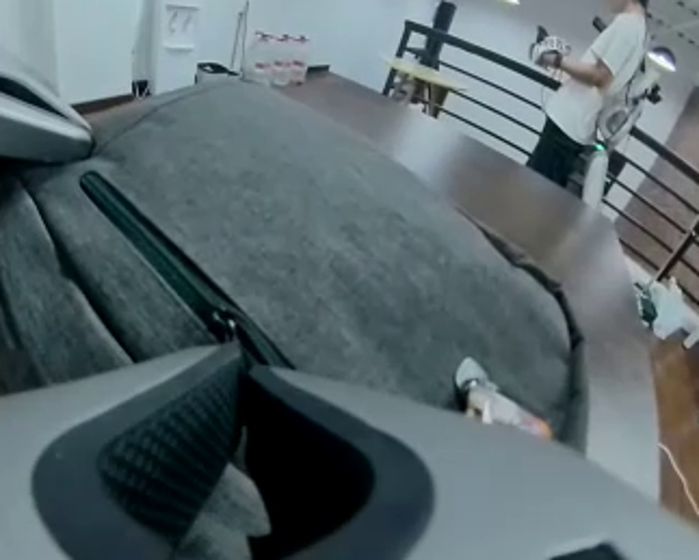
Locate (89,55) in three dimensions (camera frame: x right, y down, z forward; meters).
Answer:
(-1.594, -1.377, 1.256)

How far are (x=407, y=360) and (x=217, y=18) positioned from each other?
10.204 feet

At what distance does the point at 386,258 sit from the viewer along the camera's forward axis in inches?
7.03

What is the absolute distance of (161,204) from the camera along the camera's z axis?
14.3 cm

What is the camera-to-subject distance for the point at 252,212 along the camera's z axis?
0.159 meters

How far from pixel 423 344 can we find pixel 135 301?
137 millimetres

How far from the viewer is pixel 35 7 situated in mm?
852

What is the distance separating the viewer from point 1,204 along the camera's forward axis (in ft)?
0.390

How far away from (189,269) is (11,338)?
93mm

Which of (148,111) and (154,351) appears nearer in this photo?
(154,351)

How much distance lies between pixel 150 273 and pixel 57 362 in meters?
0.056

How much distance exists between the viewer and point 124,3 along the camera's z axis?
3.941ft

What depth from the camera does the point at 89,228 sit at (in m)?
0.124

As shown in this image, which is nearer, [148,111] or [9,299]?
[9,299]

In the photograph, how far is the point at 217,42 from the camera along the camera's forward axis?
218.9cm

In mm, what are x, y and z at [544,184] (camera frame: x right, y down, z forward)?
(488, -203, 767)

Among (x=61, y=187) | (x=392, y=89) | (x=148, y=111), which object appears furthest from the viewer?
(x=392, y=89)

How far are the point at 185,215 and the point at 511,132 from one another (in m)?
5.750

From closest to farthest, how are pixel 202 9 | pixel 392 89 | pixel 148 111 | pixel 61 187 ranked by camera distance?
pixel 61 187, pixel 148 111, pixel 202 9, pixel 392 89

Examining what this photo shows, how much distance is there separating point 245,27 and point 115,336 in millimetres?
3322

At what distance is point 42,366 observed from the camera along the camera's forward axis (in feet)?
0.326

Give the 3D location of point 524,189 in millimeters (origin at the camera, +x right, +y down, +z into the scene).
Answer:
(389, -176, 691)
